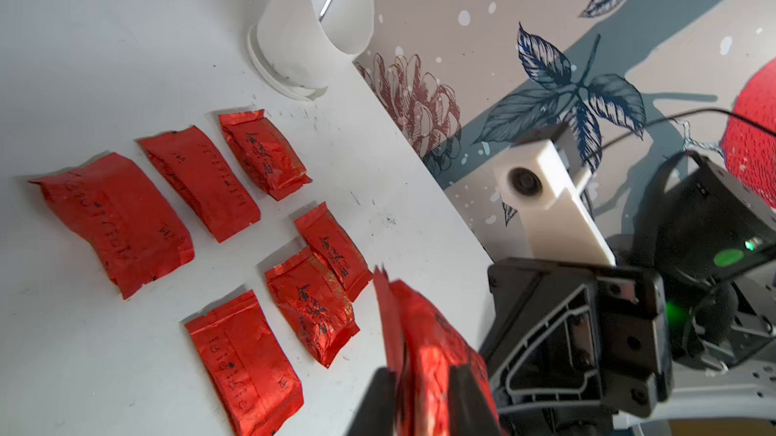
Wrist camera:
<question>What is the distance that the fingertips are from the red foil tea bag at (105,201)?</question>
<answer>The red foil tea bag at (105,201) is 10.5 inches away.</answer>
